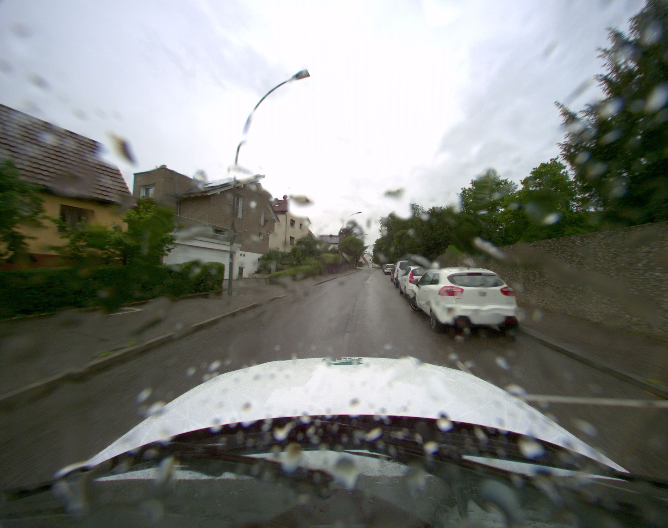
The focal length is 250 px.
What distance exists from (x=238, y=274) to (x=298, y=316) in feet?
44.8

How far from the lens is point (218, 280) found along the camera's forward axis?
12214 millimetres

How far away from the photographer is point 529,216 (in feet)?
79.7

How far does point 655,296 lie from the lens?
15.6ft

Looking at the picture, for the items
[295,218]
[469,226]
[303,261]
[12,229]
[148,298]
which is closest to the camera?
[12,229]

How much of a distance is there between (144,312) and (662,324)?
39.2 feet

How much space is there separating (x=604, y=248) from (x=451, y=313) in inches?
178

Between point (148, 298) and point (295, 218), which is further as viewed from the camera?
point (295, 218)

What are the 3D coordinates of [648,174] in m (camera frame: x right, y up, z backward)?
(7.11, 1.99, -5.74)

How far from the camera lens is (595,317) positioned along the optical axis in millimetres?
6037

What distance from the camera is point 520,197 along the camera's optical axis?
22302 mm

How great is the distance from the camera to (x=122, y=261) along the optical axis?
9.97 metres

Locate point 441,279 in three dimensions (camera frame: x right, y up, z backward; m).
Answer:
(2.38, -0.40, -5.81)

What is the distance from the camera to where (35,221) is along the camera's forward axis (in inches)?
266

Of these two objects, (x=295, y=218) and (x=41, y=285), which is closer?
(x=41, y=285)

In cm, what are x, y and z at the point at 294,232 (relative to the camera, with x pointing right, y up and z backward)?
(-735, 490, -4155)

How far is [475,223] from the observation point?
3423 cm

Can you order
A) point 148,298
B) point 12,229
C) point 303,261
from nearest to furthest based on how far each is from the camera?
point 12,229 < point 148,298 < point 303,261

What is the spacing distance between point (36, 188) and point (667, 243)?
43.8 ft

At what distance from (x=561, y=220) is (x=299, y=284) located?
20656 mm

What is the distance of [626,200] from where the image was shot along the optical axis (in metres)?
6.49

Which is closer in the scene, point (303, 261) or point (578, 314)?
point (578, 314)

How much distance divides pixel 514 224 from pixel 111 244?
93.0ft
